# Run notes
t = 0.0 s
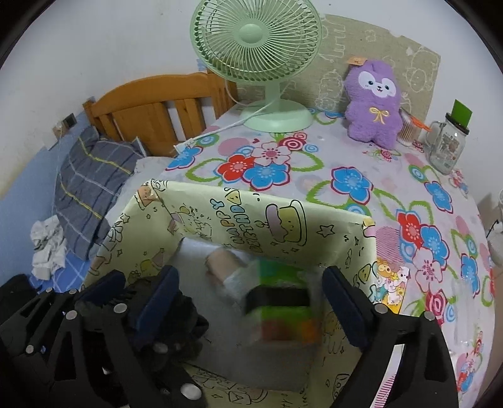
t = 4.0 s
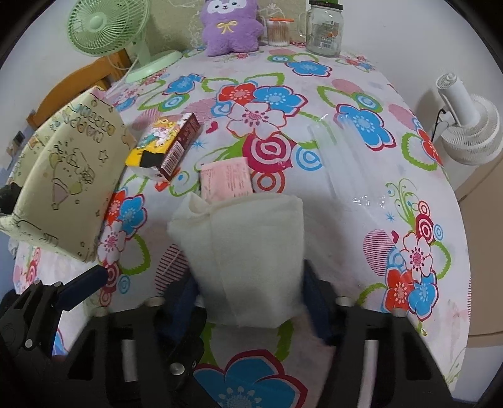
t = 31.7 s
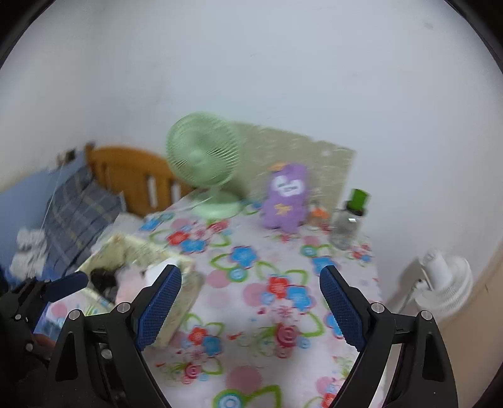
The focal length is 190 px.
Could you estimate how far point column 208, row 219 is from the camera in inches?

Estimated at 24.6 inches.

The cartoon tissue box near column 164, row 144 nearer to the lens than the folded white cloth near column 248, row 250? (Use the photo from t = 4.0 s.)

nope

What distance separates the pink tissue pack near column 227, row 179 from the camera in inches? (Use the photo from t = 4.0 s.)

It's 6.0 inches away.

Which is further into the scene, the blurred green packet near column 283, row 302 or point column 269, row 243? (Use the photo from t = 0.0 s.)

That would be point column 269, row 243.

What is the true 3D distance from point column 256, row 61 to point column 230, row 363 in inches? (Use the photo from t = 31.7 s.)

My estimate is 32.1 inches.

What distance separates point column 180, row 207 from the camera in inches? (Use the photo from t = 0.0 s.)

Its depth is about 6.9 inches.

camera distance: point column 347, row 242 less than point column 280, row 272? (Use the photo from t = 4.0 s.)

nope

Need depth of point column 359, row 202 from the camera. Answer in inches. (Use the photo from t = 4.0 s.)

It's roughly 5.7 inches from the lens.

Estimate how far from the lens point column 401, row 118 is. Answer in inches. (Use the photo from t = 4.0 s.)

Somewhere near 7.6 inches.

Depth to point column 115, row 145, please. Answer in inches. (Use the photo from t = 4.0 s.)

About 6.4 inches from the camera.

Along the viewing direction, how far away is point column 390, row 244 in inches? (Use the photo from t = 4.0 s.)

Around 4.9 inches.

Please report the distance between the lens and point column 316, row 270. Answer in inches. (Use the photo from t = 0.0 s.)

That's 7.3 inches.

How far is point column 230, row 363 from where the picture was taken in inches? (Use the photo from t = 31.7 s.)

About 10.3 inches from the camera.

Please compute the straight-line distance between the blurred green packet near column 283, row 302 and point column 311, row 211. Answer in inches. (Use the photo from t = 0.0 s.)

~2.8 inches

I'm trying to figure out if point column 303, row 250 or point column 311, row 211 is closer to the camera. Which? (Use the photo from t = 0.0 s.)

Point column 311, row 211 sits closer.

